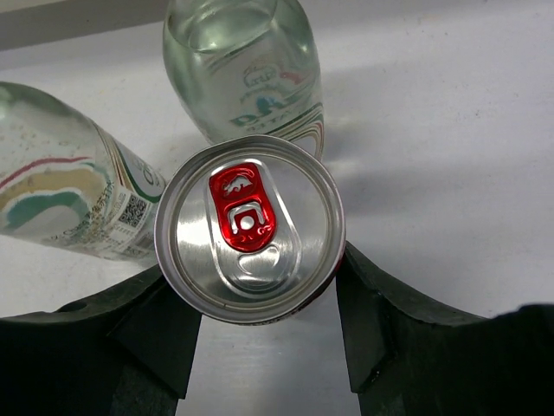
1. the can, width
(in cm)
5.2 centimeters
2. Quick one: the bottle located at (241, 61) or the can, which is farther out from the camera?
the bottle
